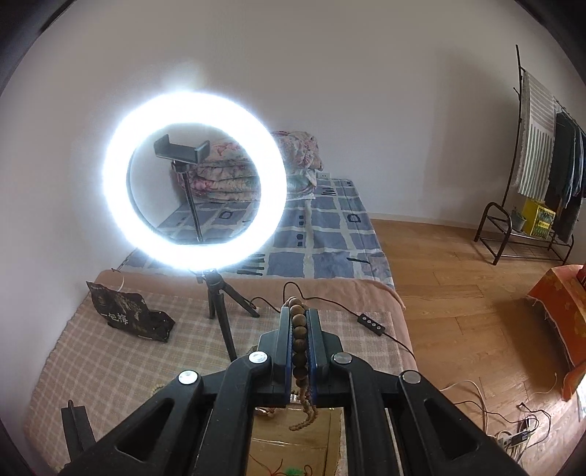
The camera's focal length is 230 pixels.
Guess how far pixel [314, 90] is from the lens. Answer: It's 1.174 m away.
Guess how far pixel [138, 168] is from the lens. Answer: It's 0.768 m away.
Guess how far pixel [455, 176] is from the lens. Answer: It's 1.359 m away.
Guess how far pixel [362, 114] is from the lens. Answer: It's 1.236 m away.
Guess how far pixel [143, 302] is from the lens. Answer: It's 0.381 m away.
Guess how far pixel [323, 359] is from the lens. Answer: It's 0.074 m away.
